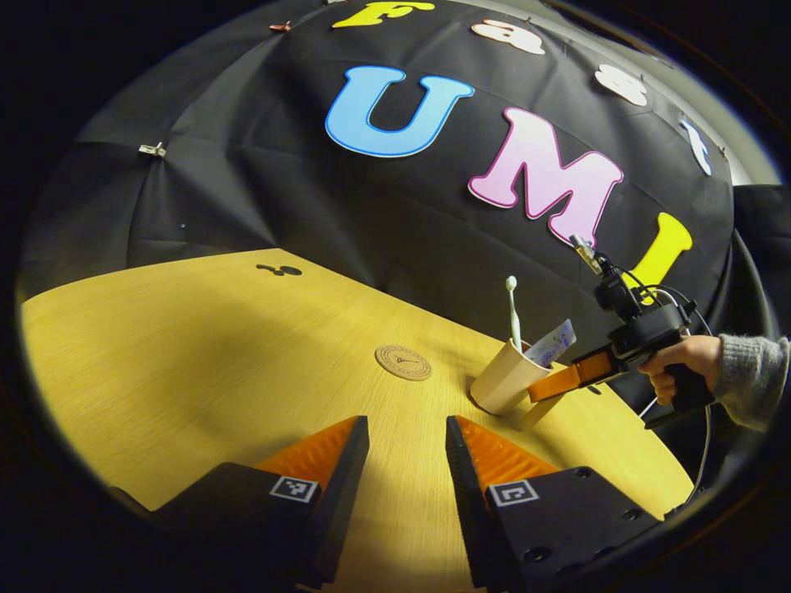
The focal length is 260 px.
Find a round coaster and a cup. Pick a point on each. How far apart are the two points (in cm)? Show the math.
Round coaster: pixel (404, 363), depth ≈ 40.0 cm
Cup: pixel (510, 373), depth ≈ 32.5 cm
Difference across the image ≈ 14.4 cm
Depth difference = 40.0 − 32.5 = 7.5 cm
Distance = √(difference across the image² + depth difference²) = √(14.4² + 7.5²) = 16.2 cm
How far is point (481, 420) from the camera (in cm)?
32.8
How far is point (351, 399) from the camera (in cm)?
27.6
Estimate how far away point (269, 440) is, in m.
0.173
